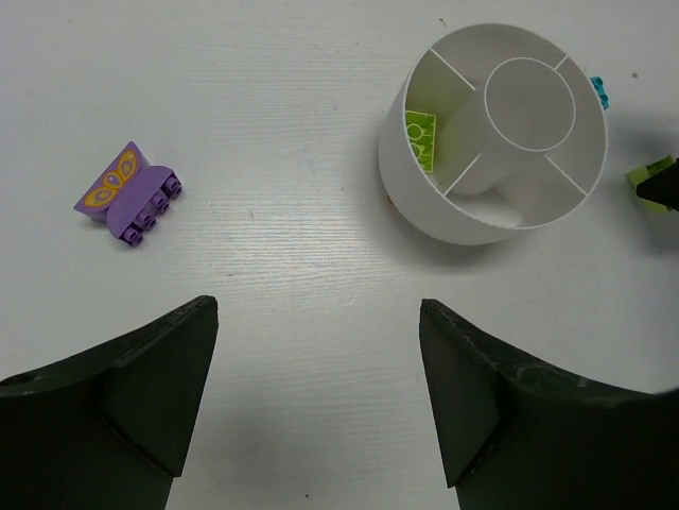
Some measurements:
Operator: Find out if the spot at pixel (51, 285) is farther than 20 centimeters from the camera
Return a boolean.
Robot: True
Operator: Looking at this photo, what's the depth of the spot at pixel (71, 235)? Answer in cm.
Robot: 31.8 centimeters
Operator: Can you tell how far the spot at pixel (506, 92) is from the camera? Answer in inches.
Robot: 10.7 inches
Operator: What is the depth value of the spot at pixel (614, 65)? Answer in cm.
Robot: 41.5 centimeters
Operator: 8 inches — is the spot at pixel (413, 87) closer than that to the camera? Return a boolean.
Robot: False
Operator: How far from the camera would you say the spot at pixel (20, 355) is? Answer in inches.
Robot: 11.9 inches
